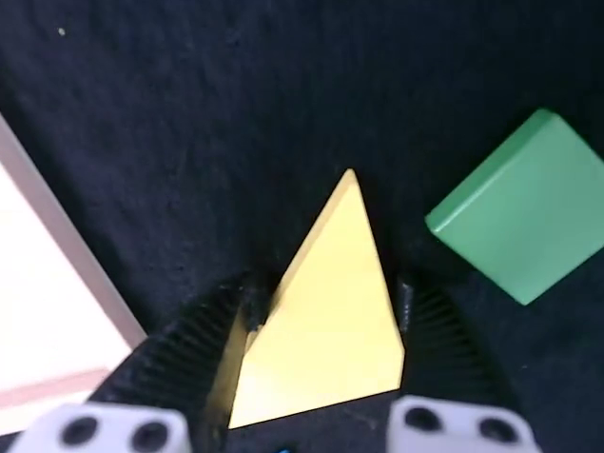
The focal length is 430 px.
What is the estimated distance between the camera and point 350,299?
119 mm

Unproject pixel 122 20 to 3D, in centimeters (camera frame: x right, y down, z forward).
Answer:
(-3.8, -4.4, 9.2)

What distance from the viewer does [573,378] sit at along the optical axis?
131mm

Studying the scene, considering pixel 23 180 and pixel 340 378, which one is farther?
pixel 340 378

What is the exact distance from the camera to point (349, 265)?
114 millimetres

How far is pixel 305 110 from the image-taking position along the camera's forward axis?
9.8 cm

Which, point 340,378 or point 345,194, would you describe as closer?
point 345,194

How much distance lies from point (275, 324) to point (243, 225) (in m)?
0.034

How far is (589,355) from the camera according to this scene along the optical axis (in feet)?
0.415

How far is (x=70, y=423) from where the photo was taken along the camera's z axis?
77 mm

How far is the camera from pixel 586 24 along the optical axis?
0.280 feet

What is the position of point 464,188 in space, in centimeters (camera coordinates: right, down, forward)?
(3.8, -0.9, 9.9)

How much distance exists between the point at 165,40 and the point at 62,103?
0.030 m

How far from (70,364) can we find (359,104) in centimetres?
11.5

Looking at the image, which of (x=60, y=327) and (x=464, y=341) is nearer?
(x=464, y=341)

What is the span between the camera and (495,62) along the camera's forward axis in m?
0.090

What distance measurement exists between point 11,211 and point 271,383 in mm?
88

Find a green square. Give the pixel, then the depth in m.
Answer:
[520,207], 0.096 m
